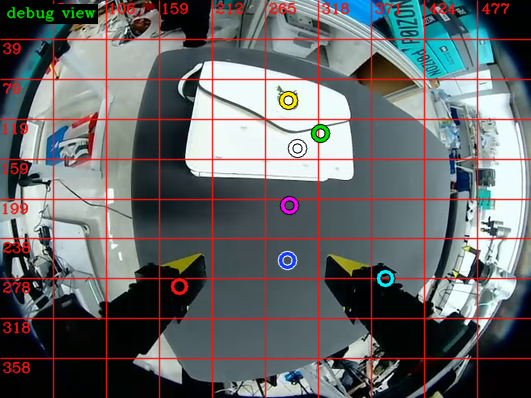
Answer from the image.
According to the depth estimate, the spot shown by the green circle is 18.5 centimeters from the camera.
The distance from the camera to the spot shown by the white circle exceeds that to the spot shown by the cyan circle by 11.3 centimeters.
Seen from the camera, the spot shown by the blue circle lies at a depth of 25.4 centimeters.
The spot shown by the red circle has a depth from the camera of 7.2 centimeters.
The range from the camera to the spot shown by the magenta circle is 24.9 centimeters.
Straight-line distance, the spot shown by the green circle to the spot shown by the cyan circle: 16.6 centimeters.
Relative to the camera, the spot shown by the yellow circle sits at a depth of 16.8 centimeters.
